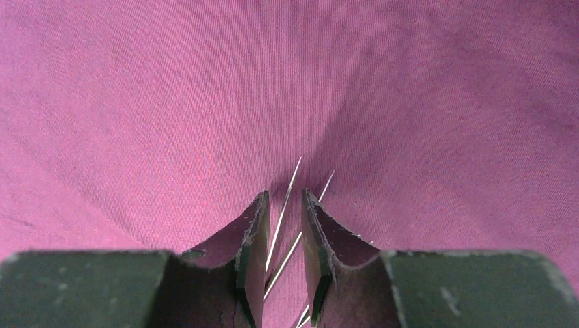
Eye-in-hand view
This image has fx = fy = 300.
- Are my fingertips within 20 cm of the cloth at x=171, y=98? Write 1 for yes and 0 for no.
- 1
